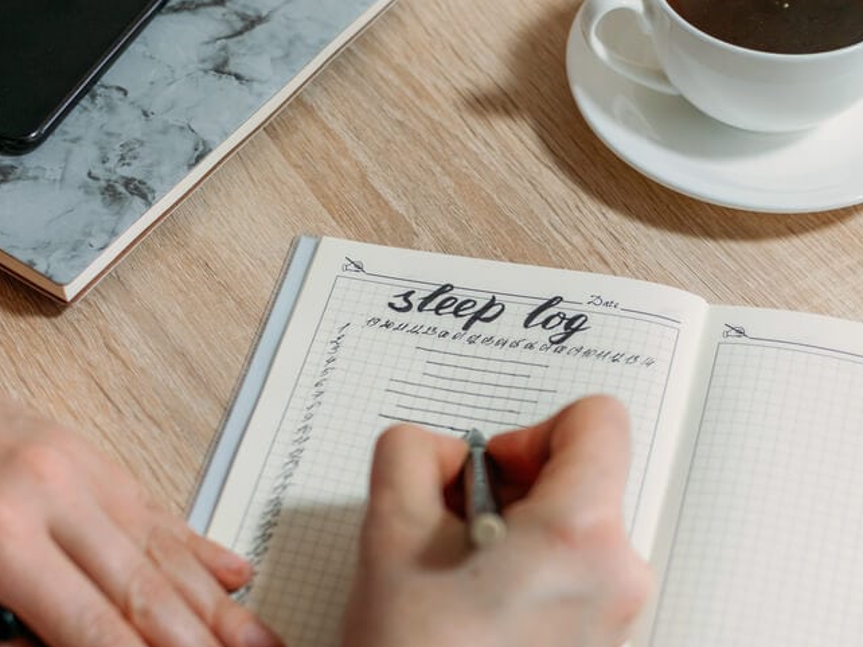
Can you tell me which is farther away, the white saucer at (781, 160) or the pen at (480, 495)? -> The white saucer.
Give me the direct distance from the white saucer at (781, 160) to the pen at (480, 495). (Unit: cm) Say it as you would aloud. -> Twenty-one centimetres.
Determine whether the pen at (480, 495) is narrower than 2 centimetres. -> Yes.
